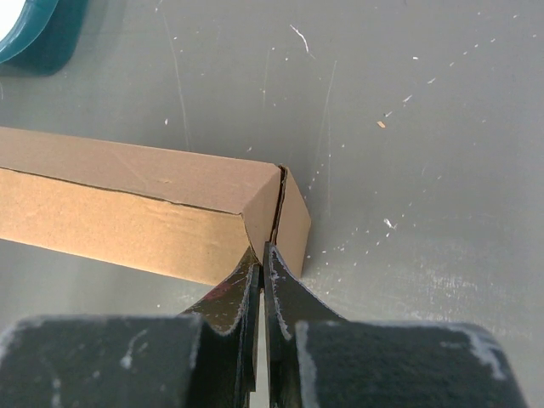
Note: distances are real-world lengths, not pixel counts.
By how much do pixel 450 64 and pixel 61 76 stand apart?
1.571ft

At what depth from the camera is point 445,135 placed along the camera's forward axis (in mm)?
307

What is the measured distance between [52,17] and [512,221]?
535 millimetres

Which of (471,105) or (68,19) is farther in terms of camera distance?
(68,19)

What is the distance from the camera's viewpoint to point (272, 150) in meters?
0.35

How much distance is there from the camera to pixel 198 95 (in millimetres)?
385

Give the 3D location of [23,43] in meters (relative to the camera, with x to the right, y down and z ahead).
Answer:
(-0.279, -0.183, 0.370)

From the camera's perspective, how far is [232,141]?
1.199 ft

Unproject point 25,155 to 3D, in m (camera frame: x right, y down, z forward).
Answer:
(-0.150, -0.032, 0.200)

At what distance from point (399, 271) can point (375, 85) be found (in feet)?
0.60

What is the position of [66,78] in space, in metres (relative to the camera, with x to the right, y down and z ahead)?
(-0.278, -0.174, 0.446)

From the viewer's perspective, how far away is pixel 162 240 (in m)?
0.16

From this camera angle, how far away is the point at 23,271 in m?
0.42

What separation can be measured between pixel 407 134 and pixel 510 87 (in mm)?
96

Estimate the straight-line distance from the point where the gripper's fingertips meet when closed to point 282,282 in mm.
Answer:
49

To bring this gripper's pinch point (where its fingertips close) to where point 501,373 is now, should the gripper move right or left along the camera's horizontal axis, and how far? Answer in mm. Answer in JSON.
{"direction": "right", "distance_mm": 25}

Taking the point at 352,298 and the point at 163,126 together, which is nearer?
the point at 352,298

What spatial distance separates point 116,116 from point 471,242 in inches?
16.41

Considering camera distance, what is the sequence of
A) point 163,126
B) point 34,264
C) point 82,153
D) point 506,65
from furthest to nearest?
point 34,264 → point 163,126 → point 506,65 → point 82,153

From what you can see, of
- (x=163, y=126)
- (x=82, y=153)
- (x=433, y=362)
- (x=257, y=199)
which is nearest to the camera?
(x=433, y=362)

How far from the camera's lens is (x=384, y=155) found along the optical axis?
319 millimetres

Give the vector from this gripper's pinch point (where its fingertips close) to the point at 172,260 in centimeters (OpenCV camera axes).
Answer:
(-4.5, 0.6, 1.4)

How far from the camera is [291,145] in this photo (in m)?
0.35

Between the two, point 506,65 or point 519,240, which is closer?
point 519,240

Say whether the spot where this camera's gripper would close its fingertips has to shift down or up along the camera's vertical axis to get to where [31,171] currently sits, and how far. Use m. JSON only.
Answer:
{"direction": "up", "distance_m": 0.039}

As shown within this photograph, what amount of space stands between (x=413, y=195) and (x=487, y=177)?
6.4 centimetres

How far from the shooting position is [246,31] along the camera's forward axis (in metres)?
0.38
